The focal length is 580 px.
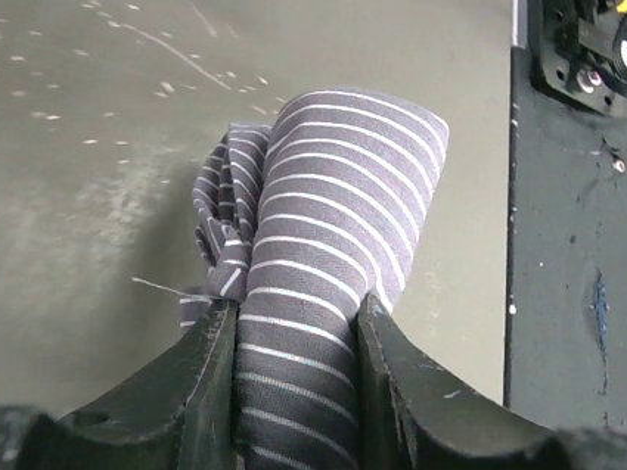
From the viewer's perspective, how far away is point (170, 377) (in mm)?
91

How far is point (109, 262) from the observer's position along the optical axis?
18.9 centimetres

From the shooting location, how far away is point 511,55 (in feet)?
1.066

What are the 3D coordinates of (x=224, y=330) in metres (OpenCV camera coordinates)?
(-0.018, 0.019, 0.115)

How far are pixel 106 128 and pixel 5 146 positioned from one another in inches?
1.31

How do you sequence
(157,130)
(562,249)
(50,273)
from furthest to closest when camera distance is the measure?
1. (562,249)
2. (157,130)
3. (50,273)

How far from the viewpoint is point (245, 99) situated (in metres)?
0.230

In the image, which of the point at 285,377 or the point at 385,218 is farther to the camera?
the point at 385,218

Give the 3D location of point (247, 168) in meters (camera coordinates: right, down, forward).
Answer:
(-0.019, -0.019, 0.161)

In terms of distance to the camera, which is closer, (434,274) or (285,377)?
(285,377)

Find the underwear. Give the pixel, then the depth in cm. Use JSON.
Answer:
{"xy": [335, 199], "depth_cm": 13.8}

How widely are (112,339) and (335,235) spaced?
0.302 ft

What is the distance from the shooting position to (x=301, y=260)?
130 mm

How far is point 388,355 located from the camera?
10.2cm

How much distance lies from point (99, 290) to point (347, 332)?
97 mm

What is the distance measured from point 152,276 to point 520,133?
0.212 m

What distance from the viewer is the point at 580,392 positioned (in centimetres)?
28.2

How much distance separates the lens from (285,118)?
15.8 centimetres
